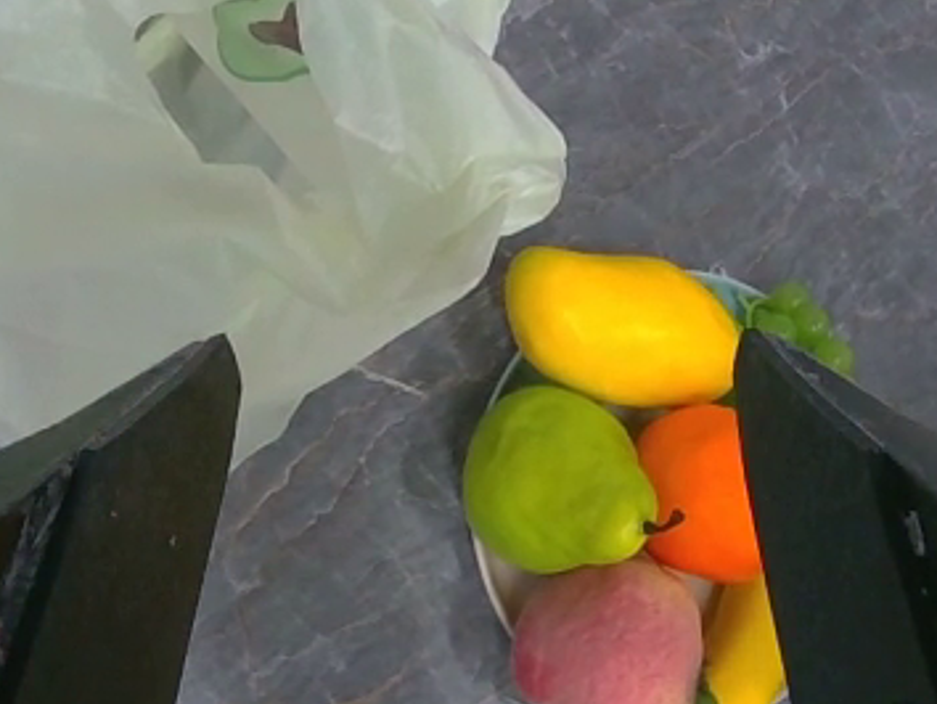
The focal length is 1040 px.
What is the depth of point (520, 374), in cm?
46.8
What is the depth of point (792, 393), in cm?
12.5
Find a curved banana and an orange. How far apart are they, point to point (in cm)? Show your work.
Curved banana: at (747, 668), depth ≈ 43.7 cm
Orange: at (686, 451), depth ≈ 42.3 cm
Offset across the image ≈ 10.0 cm
Depth offset = 43.7 - 42.3 = 1.4 cm
Total distance = √(offset across the image² + depth offset²) = √(10.0² + 1.4²) = 10.1 cm
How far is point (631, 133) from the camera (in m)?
0.520
